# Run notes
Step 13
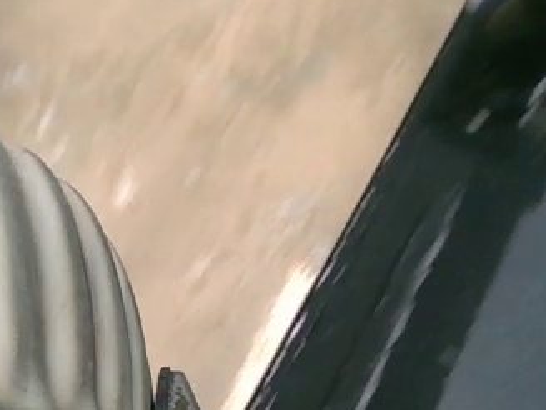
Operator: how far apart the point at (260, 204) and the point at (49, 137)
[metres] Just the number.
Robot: 0.149
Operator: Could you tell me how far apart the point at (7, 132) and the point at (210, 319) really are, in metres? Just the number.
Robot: 0.176
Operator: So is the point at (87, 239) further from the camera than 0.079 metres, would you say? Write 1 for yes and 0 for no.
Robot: 1
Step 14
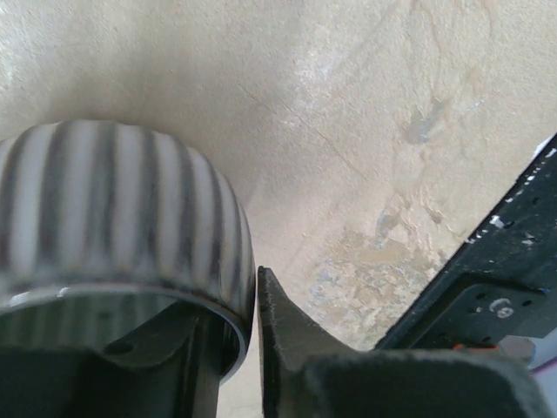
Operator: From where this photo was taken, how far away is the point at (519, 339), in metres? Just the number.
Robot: 0.289
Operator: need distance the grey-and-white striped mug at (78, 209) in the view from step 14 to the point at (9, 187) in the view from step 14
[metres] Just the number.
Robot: 0.018
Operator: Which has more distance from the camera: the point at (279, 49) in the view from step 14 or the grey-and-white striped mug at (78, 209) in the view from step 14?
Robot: point at (279, 49) in the view from step 14
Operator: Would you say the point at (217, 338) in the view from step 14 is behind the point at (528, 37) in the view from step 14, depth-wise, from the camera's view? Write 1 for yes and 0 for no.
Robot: 0
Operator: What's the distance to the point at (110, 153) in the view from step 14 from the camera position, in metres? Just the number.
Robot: 0.094
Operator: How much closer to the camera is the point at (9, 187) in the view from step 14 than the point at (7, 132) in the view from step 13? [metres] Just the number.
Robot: 0.358
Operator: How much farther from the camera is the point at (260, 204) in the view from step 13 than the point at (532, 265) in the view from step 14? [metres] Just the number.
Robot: 0.259
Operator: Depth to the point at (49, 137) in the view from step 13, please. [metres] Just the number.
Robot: 0.452
